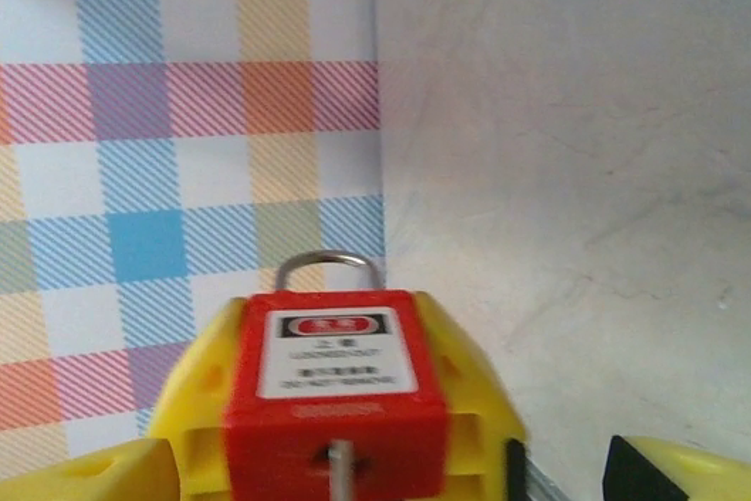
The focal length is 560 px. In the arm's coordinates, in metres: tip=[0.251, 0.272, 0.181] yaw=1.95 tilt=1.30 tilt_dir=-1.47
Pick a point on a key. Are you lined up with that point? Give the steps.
Key: pixel (344, 496)
Spot straight below the gripper: (391, 466)
Offset right in the image ≈ 0.001 m
Offset up in the image ≈ -0.004 m
Image right, in the arm's axes = (cos(yaw), sin(yaw)) = (cos(1.95), sin(1.95)) = (-0.370, 0.929)
Image up, in the arm's axes = (-sin(yaw), cos(yaw)) = (-0.929, -0.370)
Move = offset right × image right + offset up × image up = 0.001 × (-0.370, 0.929) + (-0.004) × (-0.929, -0.370) = (0.003, 0.002) m
Target = tip + move = (0.251, 0.272) + (0.003, 0.002) = (0.254, 0.274) m
Length of the move = √(0.003² + 0.002²) = 0.004 m
Lined up (within 0.02 m)? 0.004 < 0.02, so yes
